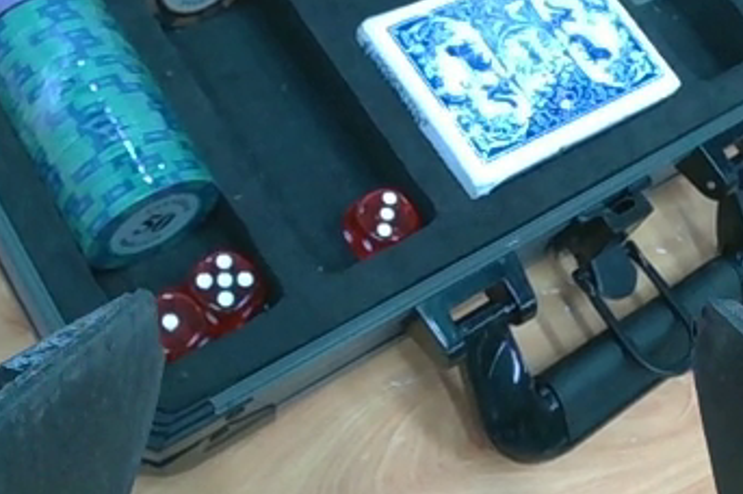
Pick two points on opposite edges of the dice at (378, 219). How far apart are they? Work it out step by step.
Real size ≈ 2.2 cm
Edge pixels: (343, 237), (411, 203)
Size in the image = √((411 − 343)² + (237 − 203)²) = 76 px
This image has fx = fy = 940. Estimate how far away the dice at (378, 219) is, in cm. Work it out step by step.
Depth = focal length × real size / size in the image = 940 × 2.2 / 76 = 27.2 cm
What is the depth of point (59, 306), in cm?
23.2
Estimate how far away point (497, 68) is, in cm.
29.6
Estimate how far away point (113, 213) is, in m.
0.235
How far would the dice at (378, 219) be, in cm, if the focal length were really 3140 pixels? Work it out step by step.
Depth = focal length × real size / size in the image = 3140 × 2.2 / 76 = 90.9 cm
